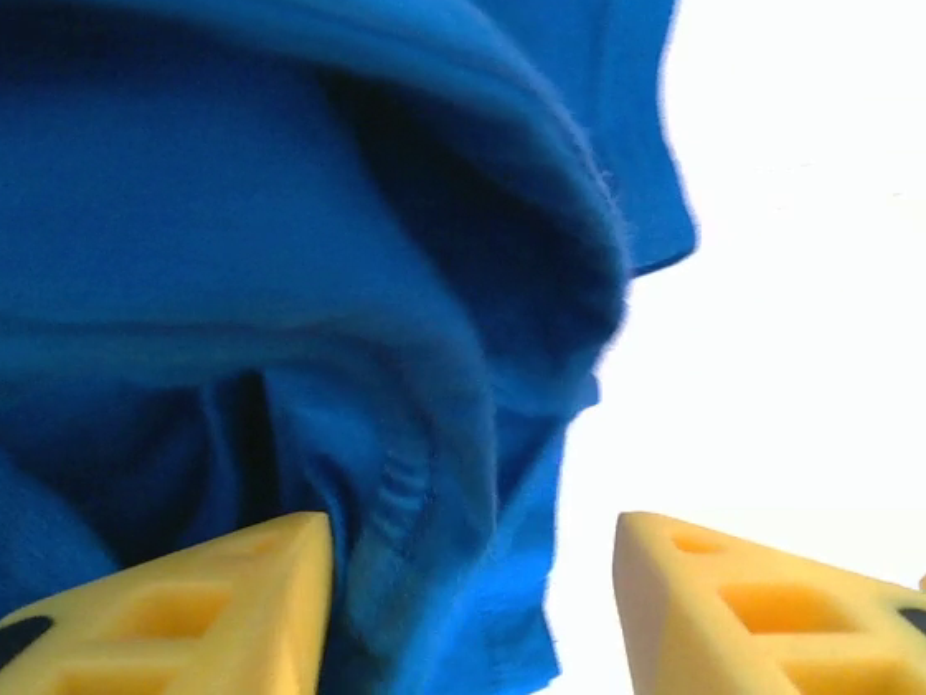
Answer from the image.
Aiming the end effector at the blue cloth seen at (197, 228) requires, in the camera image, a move up.
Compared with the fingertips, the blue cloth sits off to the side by 1.1 inches left.
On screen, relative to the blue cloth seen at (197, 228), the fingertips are lower.
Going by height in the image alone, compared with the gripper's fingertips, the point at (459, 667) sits lower.
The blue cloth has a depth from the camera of 2.6 inches.
